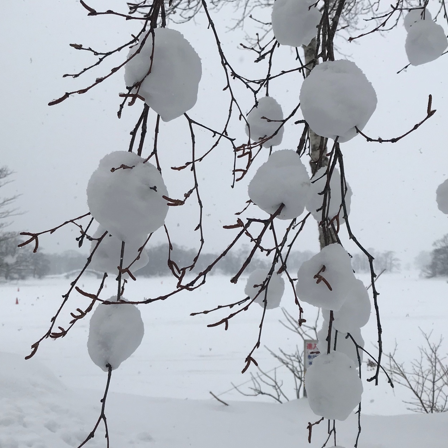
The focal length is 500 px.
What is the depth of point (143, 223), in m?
0.551
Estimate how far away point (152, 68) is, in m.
0.537
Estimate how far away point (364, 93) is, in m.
0.564
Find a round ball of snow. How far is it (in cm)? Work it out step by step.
Pixel: (165, 73)
Endpoints: (154, 30), (177, 117)
Apparent size = sqrt((177 - 154)**2 + (117 - 30)**2) = 90 px
True size ~ 9.8 cm
Depth = focal length * true size / apparent size = 500 * 9.8 / 90 = 54.4 cm
